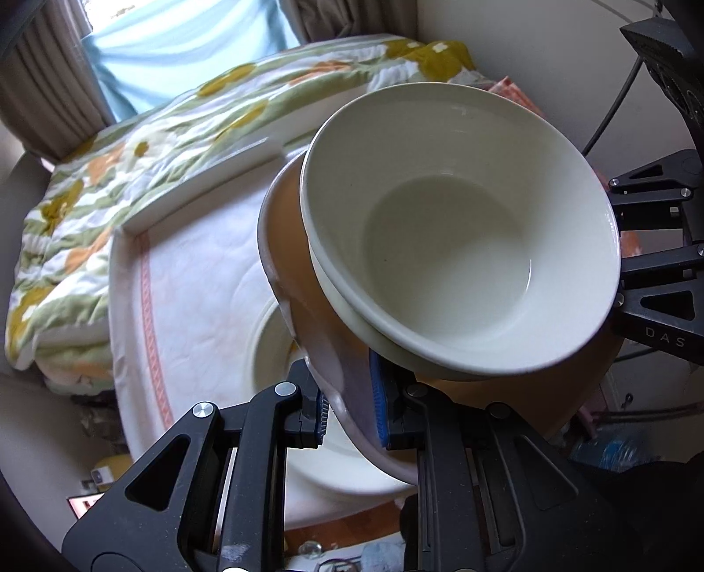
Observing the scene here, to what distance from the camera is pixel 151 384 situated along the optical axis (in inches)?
8.51

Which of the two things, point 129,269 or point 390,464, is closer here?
point 390,464

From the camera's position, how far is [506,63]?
0.658 m

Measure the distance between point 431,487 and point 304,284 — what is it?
76 millimetres

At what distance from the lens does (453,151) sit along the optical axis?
124mm

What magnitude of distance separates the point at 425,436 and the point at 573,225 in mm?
103

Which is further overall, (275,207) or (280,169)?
(280,169)

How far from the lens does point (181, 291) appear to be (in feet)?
0.860

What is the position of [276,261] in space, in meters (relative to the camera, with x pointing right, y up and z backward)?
(-0.027, 0.003, -0.094)

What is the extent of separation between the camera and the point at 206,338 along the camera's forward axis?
0.238 meters

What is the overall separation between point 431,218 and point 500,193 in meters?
0.042

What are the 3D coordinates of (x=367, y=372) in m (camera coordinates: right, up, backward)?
(0.005, -0.037, -0.092)

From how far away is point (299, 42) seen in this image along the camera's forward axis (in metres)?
1.023

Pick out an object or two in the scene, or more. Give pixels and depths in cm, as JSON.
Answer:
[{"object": "wavy-rimmed plate", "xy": [286, 247], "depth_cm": 9.7}, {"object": "desk", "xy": [198, 273], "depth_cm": 26.9}]

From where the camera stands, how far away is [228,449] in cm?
6.5

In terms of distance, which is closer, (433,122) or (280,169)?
(433,122)

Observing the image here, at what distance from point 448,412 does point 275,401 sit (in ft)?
0.168

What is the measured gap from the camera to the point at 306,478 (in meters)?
0.174
